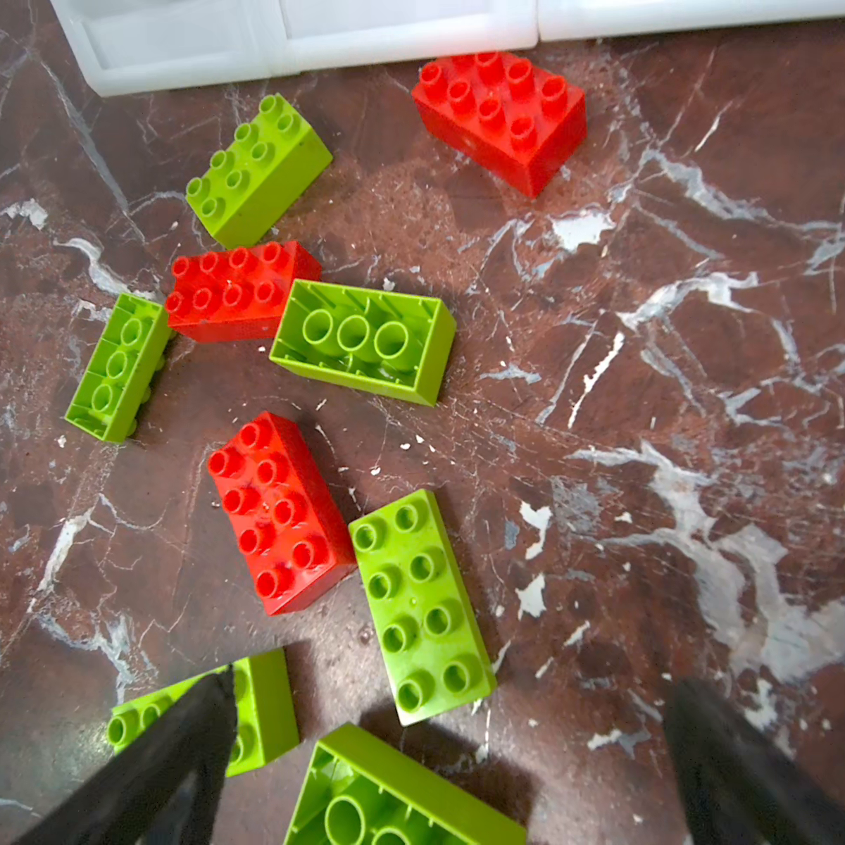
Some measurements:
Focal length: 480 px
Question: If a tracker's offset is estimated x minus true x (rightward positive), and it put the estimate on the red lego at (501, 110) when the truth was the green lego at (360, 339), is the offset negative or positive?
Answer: Positive

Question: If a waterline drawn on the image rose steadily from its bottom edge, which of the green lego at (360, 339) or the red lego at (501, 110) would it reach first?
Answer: The green lego

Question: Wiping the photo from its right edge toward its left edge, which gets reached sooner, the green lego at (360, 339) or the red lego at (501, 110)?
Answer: The red lego

